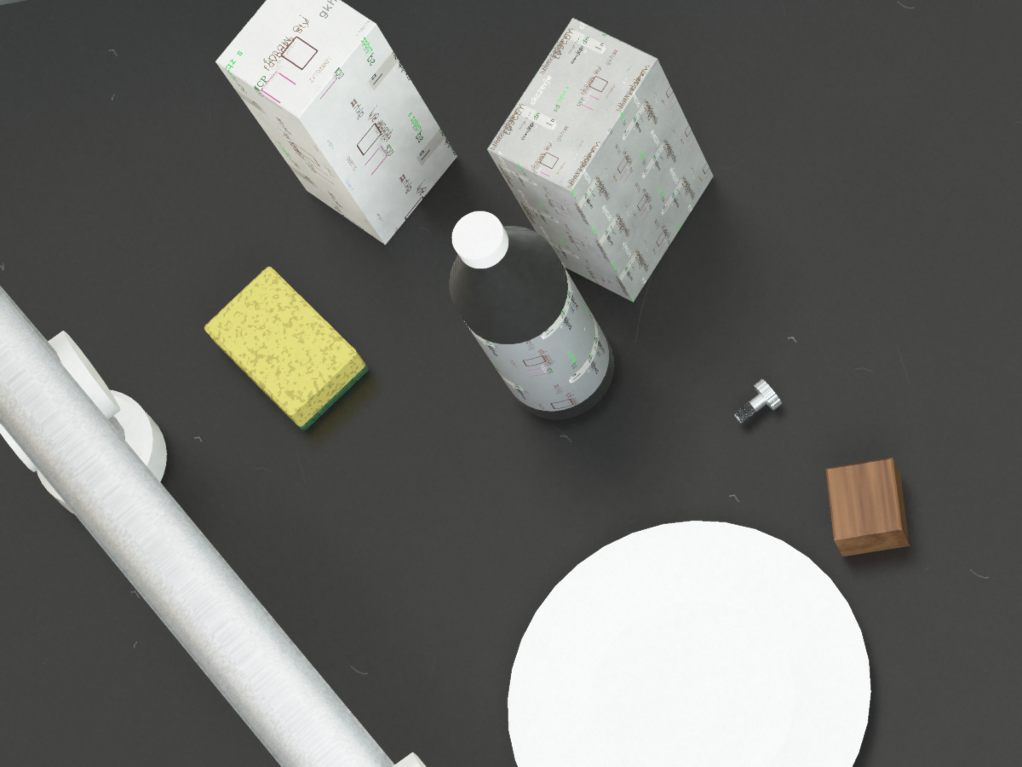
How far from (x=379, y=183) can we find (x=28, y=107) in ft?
0.940

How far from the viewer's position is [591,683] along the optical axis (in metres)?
2.355

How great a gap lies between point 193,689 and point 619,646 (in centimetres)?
26.8

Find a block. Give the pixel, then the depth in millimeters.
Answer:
(867, 507), 2323 millimeters

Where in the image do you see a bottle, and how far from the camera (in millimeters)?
(529, 317), 2293 millimeters

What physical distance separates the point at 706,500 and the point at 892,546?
11.9cm

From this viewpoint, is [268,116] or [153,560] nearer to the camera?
[153,560]

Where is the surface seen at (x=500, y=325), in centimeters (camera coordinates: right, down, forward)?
(-0.6, -3.4, 229.5)

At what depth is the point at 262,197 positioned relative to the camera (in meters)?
2.535

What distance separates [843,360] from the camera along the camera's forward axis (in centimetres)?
239.6

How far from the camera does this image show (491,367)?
8.044 feet

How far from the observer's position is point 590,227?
234.2cm

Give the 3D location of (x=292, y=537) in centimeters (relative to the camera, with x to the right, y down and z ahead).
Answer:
(-13.5, 9.5, 244.2)

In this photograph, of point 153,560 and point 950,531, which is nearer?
point 153,560

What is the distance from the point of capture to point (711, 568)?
7.731 feet

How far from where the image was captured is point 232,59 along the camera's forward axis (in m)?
2.356

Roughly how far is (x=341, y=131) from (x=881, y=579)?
1.375 ft

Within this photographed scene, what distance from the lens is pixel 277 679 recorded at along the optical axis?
2.047m

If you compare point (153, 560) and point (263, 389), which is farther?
point (263, 389)
